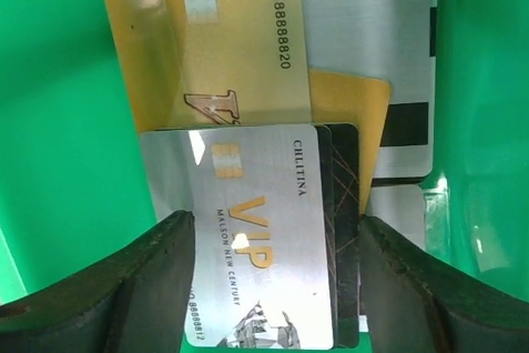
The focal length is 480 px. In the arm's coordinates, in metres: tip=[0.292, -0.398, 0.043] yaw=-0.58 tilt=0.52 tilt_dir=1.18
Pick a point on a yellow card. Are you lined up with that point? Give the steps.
Yellow card: at (205, 14)
Where the gripper would land: (274, 225)
Offset right in the image ≈ -0.019 m
Offset up in the image ≈ 0.063 m
Image right, in the arm's axes = (cos(yaw), sin(yaw)) = (cos(-0.58), sin(-0.58)) = (0.836, -0.548)
Image up, in the arm's axes = (-sin(yaw), cos(yaw)) = (0.548, 0.836)
Move = offset right × image right + offset up × image up = -0.019 × (0.836, -0.548) + 0.063 × (0.548, 0.836) = (0.019, 0.063) m
Goal = tip + move = (0.292, -0.398) + (0.019, 0.063) = (0.311, -0.335) m
Distance to move = √(0.019² + 0.063²) = 0.066 m
Lined up (within 0.02 m)? 0.066 ≥ 0.02, so no
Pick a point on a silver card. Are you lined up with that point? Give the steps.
Silver card: at (235, 173)
Where the gripper would land: (274, 225)
Offset right in the image ≈ -0.012 m
Offset up in the image ≈ 0.018 m
Image right, in the arm's axes = (cos(yaw), sin(yaw)) = (cos(-0.58), sin(-0.58)) = (0.836, -0.548)
Image up, in the arm's axes = (-sin(yaw), cos(yaw)) = (0.548, 0.836)
Move = offset right × image right + offset up × image up = -0.012 × (0.836, -0.548) + 0.018 × (0.548, 0.836) = (0.000, 0.022) m
Goal = tip + move = (0.292, -0.398) + (0.000, 0.022) = (0.292, -0.376) m
Distance to move = √(0.000² + 0.022²) = 0.022 m
Lined up (within 0.02 m)? 0.022 ≥ 0.02, so no
